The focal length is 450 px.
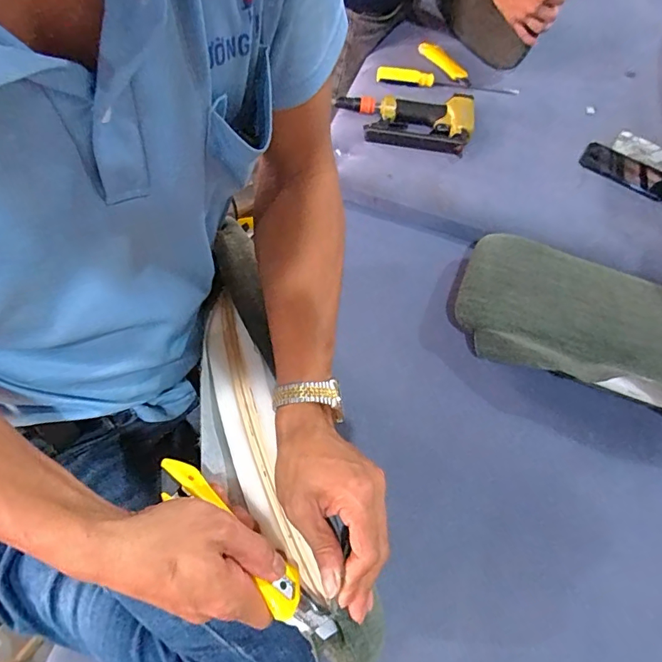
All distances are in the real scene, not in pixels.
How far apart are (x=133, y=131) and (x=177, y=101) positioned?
0.03m

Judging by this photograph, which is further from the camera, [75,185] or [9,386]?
[9,386]

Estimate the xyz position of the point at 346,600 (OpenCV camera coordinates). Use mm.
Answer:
(11, 193, 325)

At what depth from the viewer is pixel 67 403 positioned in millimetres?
378

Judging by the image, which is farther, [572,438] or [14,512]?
[572,438]

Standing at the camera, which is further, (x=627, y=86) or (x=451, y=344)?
(x=627, y=86)

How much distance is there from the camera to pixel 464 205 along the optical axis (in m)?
0.80

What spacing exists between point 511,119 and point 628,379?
0.58 meters

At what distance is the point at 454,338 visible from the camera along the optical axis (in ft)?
2.26

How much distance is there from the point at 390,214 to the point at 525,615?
60.9cm

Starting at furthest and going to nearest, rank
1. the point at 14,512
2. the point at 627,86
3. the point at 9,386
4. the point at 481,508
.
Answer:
the point at 627,86, the point at 481,508, the point at 9,386, the point at 14,512

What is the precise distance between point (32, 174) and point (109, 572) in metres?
0.22

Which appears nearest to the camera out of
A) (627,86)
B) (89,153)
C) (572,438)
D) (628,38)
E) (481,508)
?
(89,153)

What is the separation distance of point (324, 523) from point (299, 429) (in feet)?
0.23

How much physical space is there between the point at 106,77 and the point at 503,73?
1.06 metres

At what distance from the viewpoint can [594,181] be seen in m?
0.85

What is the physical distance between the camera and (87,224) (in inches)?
9.74

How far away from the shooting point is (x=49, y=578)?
44.5 cm

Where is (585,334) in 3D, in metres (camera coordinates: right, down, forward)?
(0.367, 0.006, 0.650)

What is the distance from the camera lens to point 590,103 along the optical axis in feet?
3.24

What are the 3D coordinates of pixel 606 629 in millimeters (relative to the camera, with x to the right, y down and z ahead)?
(311, 337, 513)

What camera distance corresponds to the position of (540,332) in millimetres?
639

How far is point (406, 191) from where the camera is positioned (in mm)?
807
